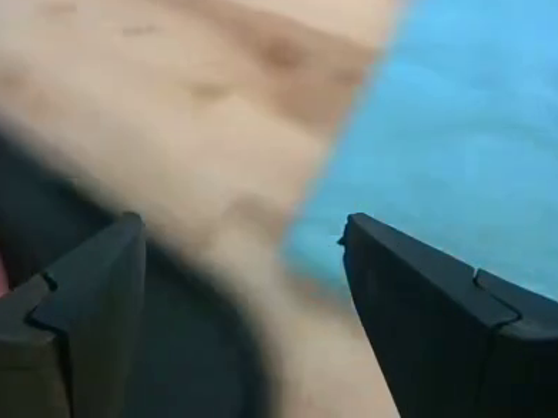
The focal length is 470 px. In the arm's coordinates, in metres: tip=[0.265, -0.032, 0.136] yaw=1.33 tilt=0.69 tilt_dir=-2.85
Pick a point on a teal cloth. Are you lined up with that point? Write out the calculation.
Teal cloth: at (504, 104)
Going straight down, the gripper lands at: (348, 255)
Error right in the image ≈ 0.086 m
Error up in the image ≈ 0.079 m
Image right, in the arm's axes = (cos(yaw), sin(yaw)) = (cos(1.33), sin(1.33)) = (0.238, 0.971)
Image up, in the arm's axes = (-sin(yaw), cos(yaw)) = (-0.971, 0.238)
Move = error right · image right + error up · image up = 0.086 · (0.238, 0.971) + 0.079 · (-0.971, 0.238) = (-0.056, 0.102) m
Goal = tip + move = (0.265, -0.032) + (-0.056, 0.102) = (0.209, 0.070) m
Distance to move = √((-0.056)² + 0.102²) = 0.116 m
Lined up (within 0.02 m)? 0.116 ≥ 0.02, so no
